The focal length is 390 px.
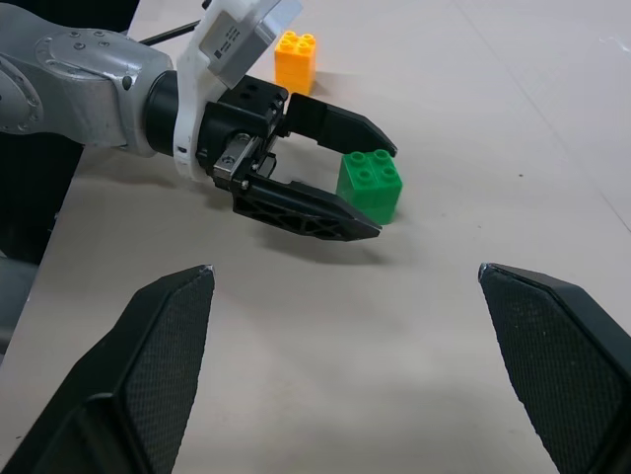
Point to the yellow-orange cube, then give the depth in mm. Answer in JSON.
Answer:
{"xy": [295, 60], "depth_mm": 310}

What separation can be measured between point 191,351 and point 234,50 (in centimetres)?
13.8

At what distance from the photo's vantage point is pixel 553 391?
0.239ft

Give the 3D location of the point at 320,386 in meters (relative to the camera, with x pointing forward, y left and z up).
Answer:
(0.189, -0.005, -0.073)

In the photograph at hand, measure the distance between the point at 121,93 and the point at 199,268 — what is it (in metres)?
0.146

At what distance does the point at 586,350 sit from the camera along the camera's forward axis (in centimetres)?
6.5

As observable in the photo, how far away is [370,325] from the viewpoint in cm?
20.7

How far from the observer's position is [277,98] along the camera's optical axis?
0.224 metres

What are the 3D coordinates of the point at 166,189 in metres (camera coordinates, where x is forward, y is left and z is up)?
(0.258, 0.096, 0.032)

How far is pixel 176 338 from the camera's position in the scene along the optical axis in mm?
75

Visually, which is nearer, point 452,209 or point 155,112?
point 155,112

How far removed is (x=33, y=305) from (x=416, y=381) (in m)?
0.205

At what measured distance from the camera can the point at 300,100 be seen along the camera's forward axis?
24.6 centimetres

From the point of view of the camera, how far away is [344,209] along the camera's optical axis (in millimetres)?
204

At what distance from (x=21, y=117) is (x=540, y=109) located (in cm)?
40.3

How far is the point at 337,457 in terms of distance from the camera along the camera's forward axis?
0.557 feet

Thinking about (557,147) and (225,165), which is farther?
(557,147)

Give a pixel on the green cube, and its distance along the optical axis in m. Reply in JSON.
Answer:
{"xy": [369, 184], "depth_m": 0.224}
